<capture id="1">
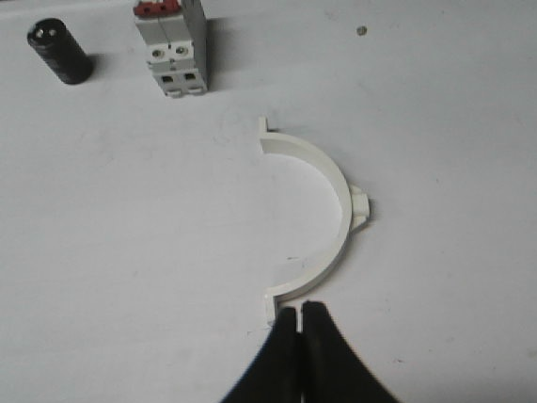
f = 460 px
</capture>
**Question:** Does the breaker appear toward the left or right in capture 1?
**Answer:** Left.

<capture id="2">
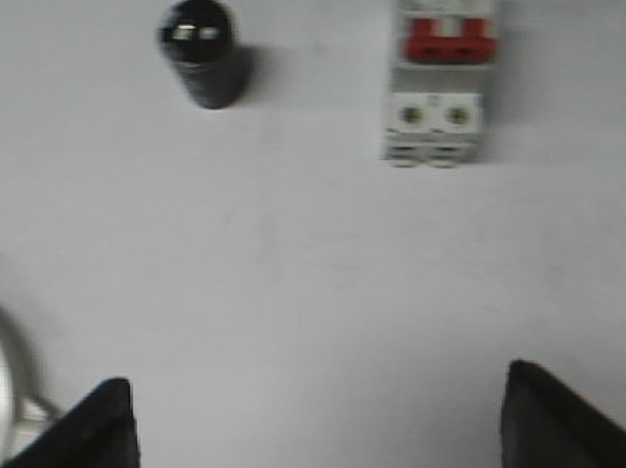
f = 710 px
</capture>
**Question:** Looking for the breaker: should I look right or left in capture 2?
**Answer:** Right.

